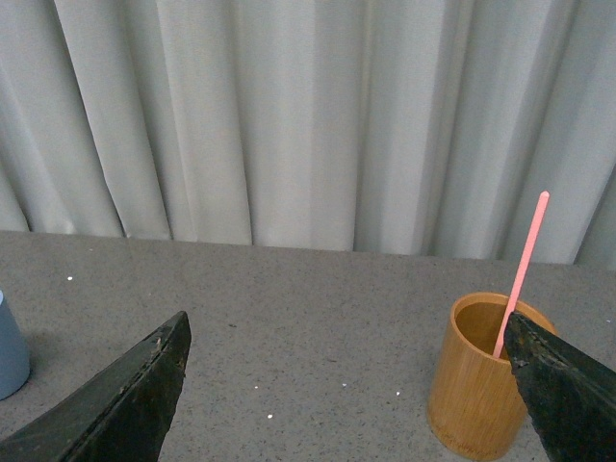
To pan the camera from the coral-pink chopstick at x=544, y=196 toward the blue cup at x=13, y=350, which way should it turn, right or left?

left

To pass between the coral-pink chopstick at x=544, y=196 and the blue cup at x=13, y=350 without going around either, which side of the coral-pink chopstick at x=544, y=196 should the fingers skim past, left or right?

left

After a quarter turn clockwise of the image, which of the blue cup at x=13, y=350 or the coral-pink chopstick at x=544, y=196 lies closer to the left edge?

the blue cup

